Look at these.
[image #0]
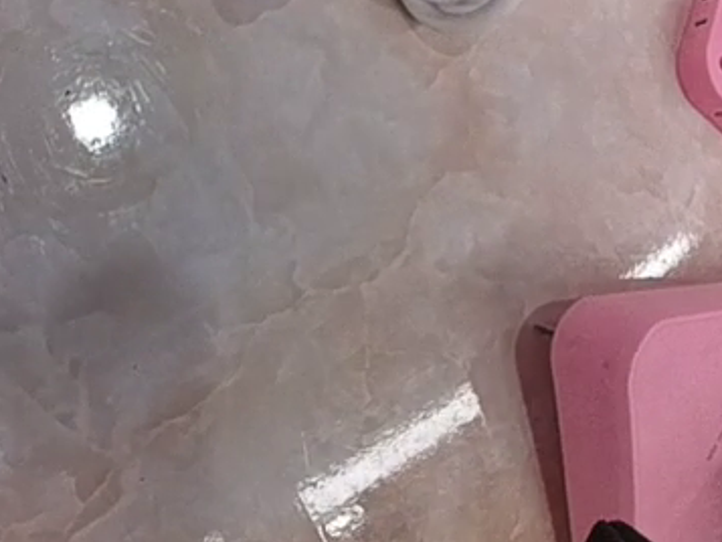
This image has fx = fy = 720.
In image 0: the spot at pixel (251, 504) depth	195 mm
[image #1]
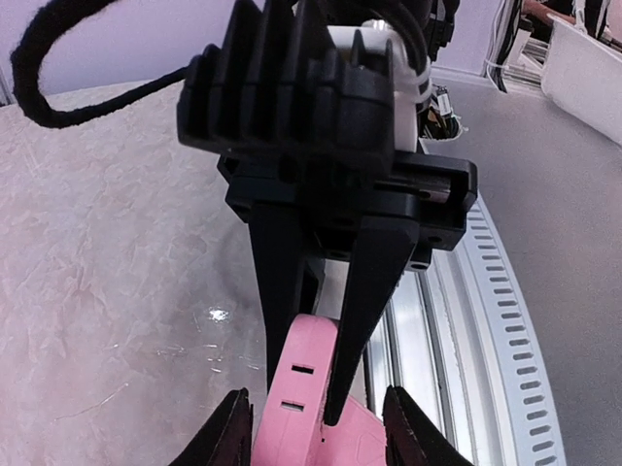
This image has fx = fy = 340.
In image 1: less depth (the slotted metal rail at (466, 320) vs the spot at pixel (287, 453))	the spot at pixel (287, 453)
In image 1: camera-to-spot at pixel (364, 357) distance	201 mm
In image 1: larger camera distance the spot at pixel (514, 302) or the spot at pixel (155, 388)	the spot at pixel (514, 302)
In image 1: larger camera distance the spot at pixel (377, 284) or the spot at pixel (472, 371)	the spot at pixel (472, 371)
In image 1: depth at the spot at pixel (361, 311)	110 mm
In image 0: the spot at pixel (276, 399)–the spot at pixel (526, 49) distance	131 mm
